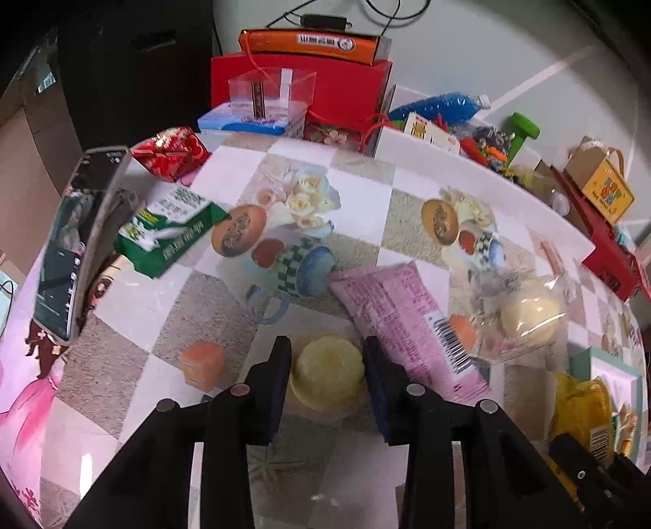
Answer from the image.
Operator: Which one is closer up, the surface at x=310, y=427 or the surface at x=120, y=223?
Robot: surface at x=310, y=427
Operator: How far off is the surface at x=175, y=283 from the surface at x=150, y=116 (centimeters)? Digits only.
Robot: 33.3
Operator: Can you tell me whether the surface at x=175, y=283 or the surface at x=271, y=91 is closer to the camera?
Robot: surface at x=175, y=283
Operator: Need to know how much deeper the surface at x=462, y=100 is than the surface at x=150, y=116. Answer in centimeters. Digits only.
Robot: 6.6
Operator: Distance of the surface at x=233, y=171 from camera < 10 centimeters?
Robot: No
